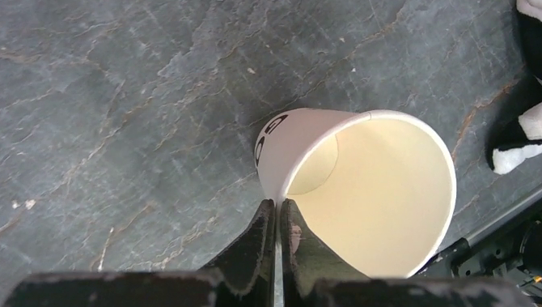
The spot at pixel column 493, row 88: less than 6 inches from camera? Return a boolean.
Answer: False
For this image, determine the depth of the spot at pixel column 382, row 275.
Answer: Depth: 6.6 inches.
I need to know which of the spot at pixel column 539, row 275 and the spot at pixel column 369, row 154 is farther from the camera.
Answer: The spot at pixel column 539, row 275, by depth.
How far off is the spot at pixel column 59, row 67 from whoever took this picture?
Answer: Maybe 8.2 inches.
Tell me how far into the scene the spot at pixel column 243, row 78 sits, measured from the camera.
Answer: About 9.5 inches.
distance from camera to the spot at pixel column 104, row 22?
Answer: 8.4 inches, roughly.
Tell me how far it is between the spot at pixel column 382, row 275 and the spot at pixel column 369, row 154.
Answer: Best guess: 2.8 inches.
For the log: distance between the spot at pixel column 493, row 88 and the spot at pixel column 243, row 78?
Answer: It comes to 9.0 inches.
